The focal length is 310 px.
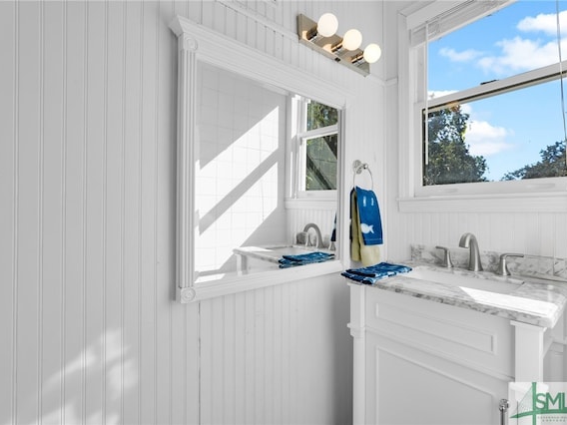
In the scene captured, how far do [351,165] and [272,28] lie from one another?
2.31 ft

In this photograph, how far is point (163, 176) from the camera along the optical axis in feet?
3.22

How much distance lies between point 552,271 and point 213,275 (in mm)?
1321

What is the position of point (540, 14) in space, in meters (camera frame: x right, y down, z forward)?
(1.07, -0.82, 1.25)

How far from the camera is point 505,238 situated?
4.39ft

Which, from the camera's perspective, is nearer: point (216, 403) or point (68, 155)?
point (68, 155)

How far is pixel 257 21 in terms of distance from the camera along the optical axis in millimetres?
1183

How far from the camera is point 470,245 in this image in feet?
4.52

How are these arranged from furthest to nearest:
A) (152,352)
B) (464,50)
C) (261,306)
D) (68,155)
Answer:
1. (464,50)
2. (261,306)
3. (152,352)
4. (68,155)

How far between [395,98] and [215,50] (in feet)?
3.70

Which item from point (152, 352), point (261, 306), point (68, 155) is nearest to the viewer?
point (68, 155)

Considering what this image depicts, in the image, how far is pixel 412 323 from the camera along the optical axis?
116 centimetres

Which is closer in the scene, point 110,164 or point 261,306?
point 110,164

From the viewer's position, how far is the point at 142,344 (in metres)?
0.95

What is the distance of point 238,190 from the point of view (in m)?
1.12

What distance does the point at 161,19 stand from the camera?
97cm

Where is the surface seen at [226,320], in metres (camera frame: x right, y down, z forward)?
(-0.21, 0.39, 1.13)

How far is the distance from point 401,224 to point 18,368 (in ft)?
5.42

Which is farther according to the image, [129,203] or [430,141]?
[430,141]

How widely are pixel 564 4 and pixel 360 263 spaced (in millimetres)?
1357

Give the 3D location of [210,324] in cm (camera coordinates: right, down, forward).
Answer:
(-25, 39, 109)

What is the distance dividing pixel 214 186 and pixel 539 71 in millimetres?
1409

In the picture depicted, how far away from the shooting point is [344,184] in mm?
1494
